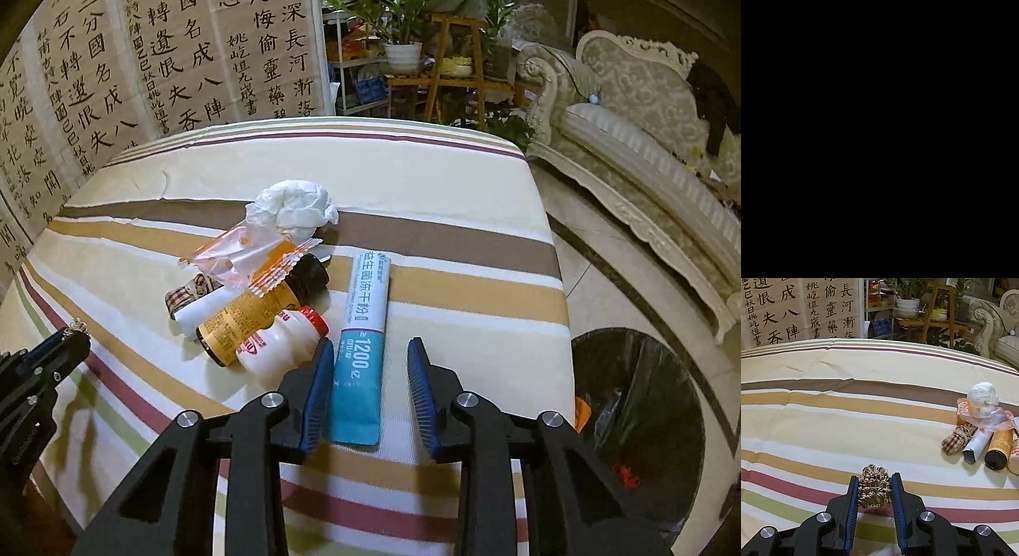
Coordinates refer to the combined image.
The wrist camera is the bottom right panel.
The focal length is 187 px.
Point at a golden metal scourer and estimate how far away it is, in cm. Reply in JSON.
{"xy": [874, 486], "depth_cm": 11.4}
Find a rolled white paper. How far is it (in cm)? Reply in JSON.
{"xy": [976, 444], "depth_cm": 15.2}
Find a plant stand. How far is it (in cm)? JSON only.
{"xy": [934, 307], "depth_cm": 97.2}
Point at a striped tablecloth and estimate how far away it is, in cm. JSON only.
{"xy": [781, 425], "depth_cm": 18.6}
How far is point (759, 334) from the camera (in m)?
0.615
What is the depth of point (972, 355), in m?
0.335
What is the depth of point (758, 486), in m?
0.137
